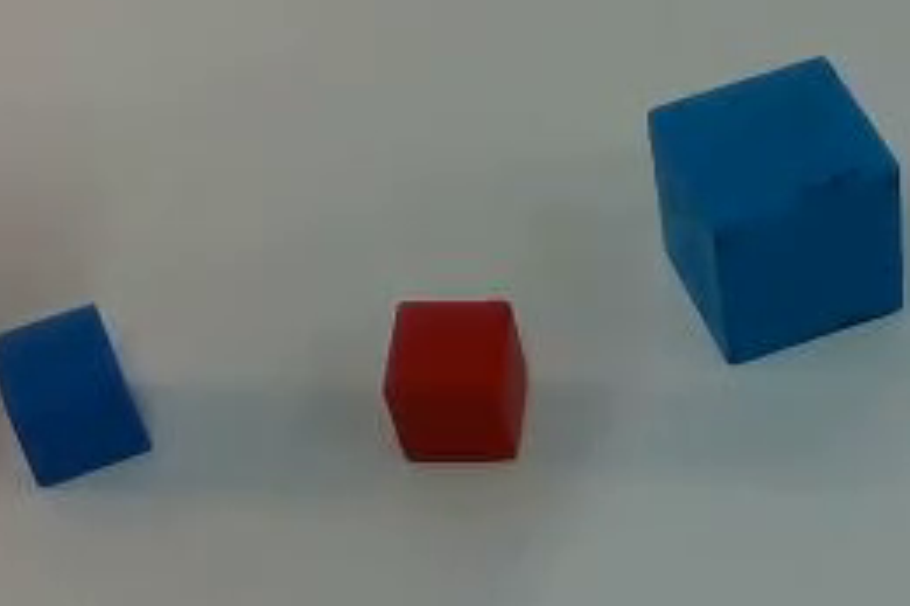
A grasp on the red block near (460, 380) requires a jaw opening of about 1.4 inches.
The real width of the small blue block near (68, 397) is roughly 1.1 inches.
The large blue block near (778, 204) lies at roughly 20.1 inches from the camera.
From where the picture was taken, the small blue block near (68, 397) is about 20.5 inches away.
